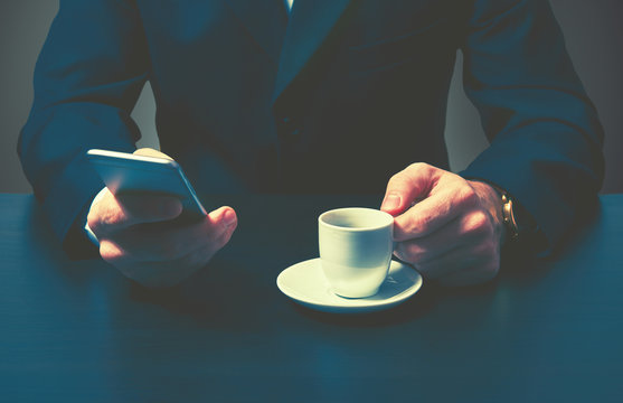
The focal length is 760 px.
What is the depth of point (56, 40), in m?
1.007
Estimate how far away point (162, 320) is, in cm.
60.5
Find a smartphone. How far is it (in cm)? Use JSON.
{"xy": [147, 178], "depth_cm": 55.3}
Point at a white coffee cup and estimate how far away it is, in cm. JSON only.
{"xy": [355, 250], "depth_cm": 61.0}
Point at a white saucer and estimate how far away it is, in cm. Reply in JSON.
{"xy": [328, 301], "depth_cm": 61.1}
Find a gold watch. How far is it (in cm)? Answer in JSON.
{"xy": [509, 216], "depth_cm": 74.7}
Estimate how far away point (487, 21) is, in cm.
101.4
